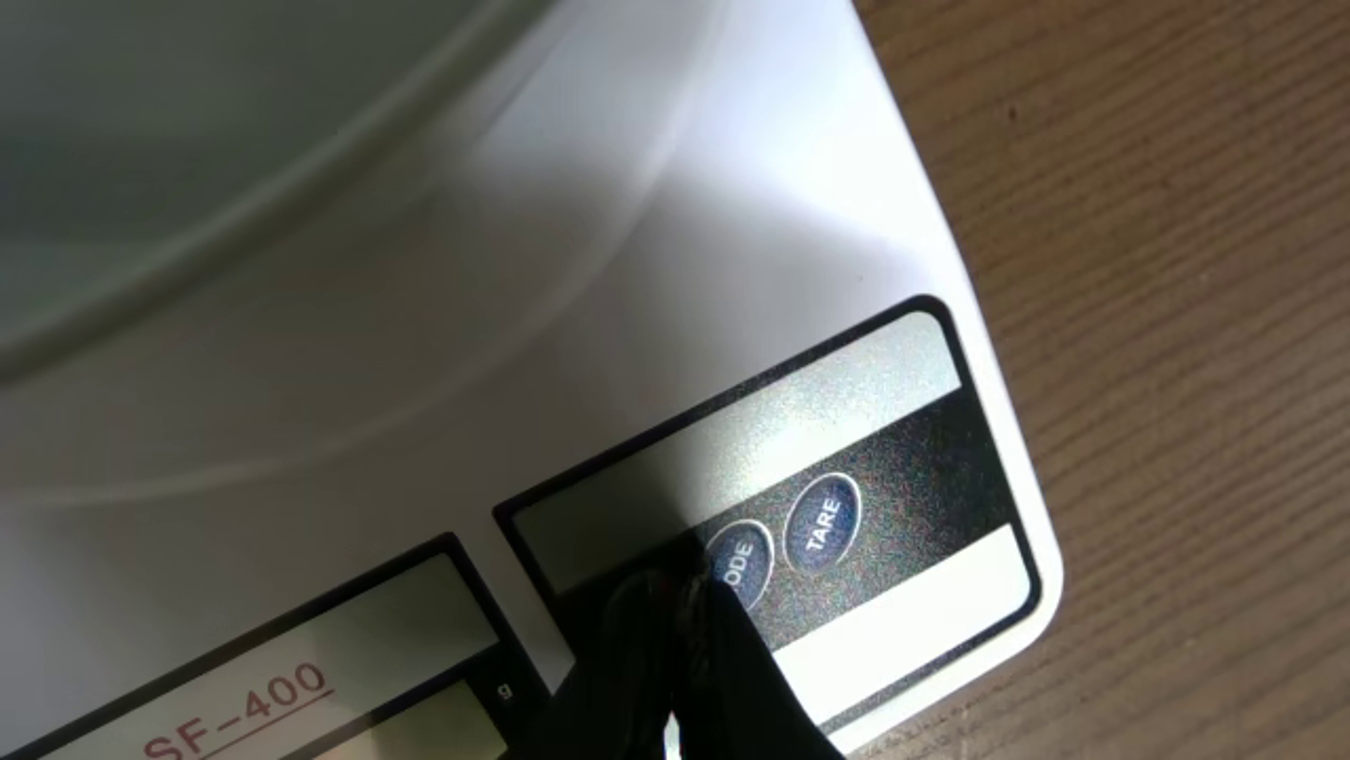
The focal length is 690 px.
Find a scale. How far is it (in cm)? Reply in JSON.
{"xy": [541, 334], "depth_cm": 8.7}
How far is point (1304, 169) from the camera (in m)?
0.13
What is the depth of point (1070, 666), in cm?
12.6
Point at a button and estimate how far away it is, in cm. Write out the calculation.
Location: (827, 507)
Edge pixels: (804, 571), (842, 475)
Apparent span = sqrt((842 - 804)^2 + (571 - 475)^2) = 103 px
Actual span: about 1.5 cm
Depth = focal length * actual span / apparent span = 690 * 1.5 / 103 = 10.0 cm
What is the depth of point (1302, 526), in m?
0.13
